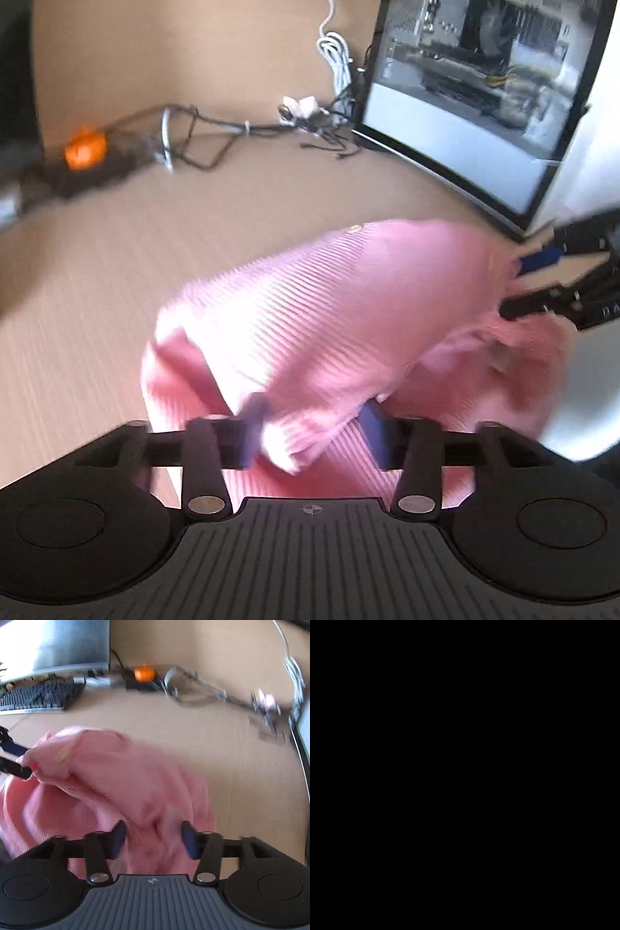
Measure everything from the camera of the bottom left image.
**Question:** Farther one, the spot at (230, 919) or the spot at (280, 656)?
**Answer:** the spot at (280, 656)

**Question:** From the camera's point of view, which is nearer: the keyboard @ (36, 698) or the spot at (268, 822)?
**Answer:** the spot at (268, 822)

**Question:** Which has the lower depth value, the spot at (149, 735) or the spot at (7, 702)?
**Answer:** the spot at (149, 735)

**Question:** Check: the spot at (121, 673) nearer than 300 millimetres to camera? (Y/N)
**Answer:** N

**Question:** Could you check if the spot at (154, 706) is closer to the camera than 300 millimetres? (Y/N)
**Answer:** N

